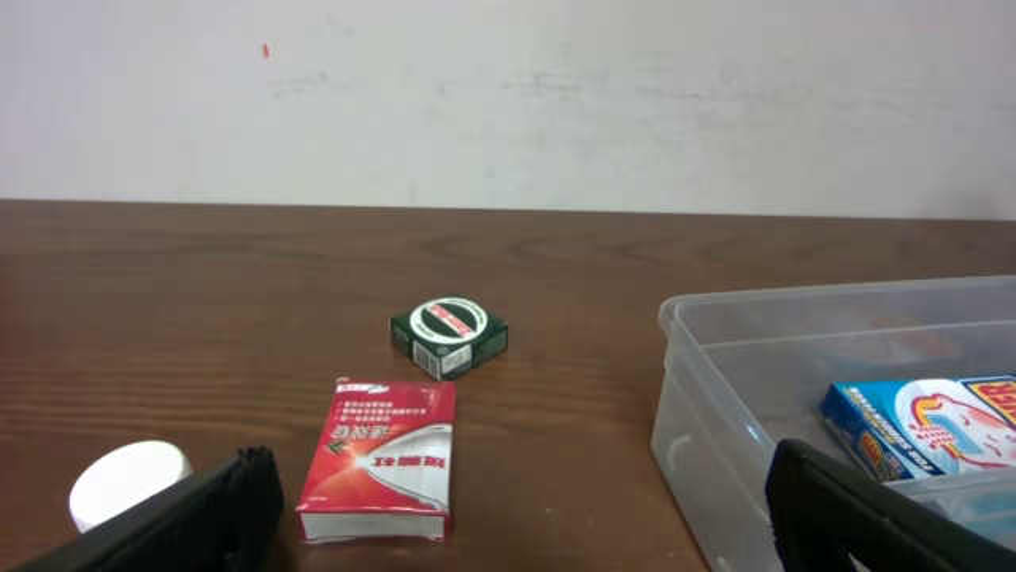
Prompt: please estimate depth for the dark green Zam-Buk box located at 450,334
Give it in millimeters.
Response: The depth is 362 mm.

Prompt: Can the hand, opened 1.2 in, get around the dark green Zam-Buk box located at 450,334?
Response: nope

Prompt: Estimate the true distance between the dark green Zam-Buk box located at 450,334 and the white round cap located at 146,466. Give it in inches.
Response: They're about 8.4 in apart.

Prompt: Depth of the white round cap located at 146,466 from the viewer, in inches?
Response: Depth: 6.5 in.

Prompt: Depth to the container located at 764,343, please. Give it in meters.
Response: The camera is 0.309 m from the container located at 764,343.

